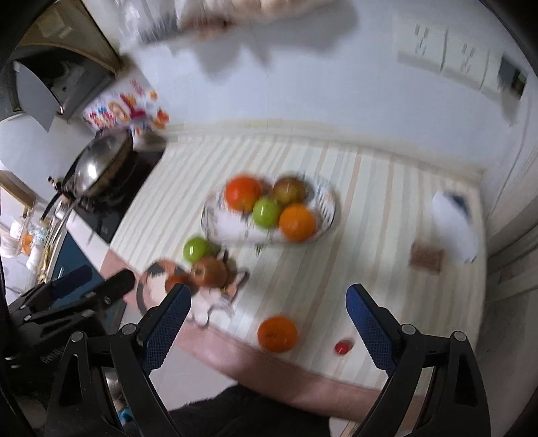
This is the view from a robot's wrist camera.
The green apple at [266, 213] is at a depth of 365 millimeters.
Measured across, the small orange at [298, 220] comes to 64 millimeters.
The real width of the green apple at [266, 213] is roughly 48 millimeters.
